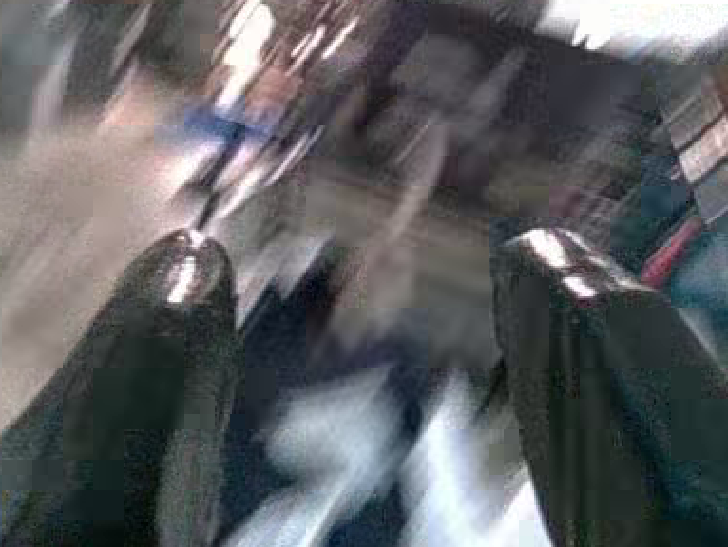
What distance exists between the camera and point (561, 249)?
0.093 meters

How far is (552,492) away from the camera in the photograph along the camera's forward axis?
0.271 feet

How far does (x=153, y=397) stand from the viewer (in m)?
0.066

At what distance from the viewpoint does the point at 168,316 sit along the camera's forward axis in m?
0.073

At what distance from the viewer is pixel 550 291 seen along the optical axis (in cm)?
8.6

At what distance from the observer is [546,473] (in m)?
0.085

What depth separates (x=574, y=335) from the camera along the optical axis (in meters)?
0.077

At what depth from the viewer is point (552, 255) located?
0.091m

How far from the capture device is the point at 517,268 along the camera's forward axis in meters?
0.095
